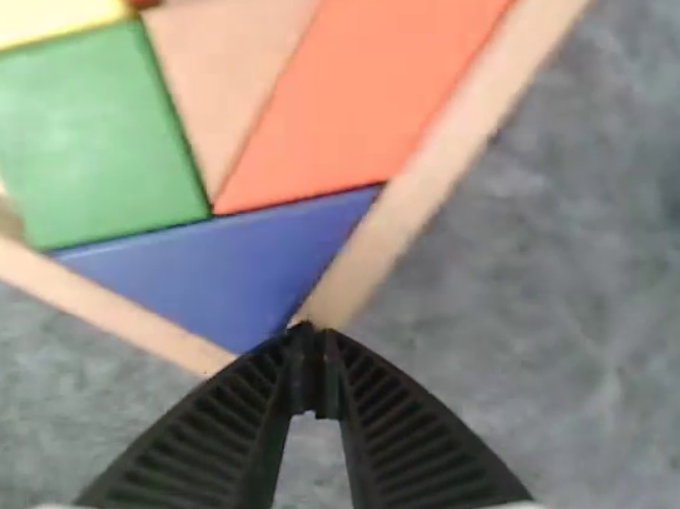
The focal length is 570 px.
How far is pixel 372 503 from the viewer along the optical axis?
0.081 meters

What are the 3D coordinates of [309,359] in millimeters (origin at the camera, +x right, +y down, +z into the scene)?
(-6, 22, 118)

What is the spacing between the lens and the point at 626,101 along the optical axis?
0.109 meters

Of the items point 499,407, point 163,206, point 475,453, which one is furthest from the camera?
point 499,407

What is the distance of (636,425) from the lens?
14.2cm

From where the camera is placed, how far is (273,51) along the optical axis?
4.00 inches

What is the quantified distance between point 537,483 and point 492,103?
0.103m

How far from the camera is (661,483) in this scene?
0.493ft

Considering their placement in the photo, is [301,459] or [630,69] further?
[301,459]

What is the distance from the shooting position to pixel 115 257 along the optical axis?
0.116 meters

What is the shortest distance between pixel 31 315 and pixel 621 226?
0.132 metres

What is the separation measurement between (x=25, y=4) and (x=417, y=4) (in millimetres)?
64

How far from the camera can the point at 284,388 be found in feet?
0.356

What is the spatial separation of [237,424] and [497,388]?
70 mm

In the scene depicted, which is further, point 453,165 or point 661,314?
point 661,314

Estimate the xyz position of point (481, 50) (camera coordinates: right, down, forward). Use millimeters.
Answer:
(24, -35, 96)

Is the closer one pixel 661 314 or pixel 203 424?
pixel 203 424

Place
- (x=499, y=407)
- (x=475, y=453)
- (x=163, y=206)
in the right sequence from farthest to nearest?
(x=499, y=407)
(x=163, y=206)
(x=475, y=453)

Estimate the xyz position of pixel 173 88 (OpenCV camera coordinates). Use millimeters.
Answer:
(-30, -30, 104)

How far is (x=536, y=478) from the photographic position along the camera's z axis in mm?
149

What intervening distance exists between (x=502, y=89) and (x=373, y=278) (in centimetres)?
4.3

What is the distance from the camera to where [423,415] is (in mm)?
97

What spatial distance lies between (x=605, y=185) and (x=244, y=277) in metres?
0.076
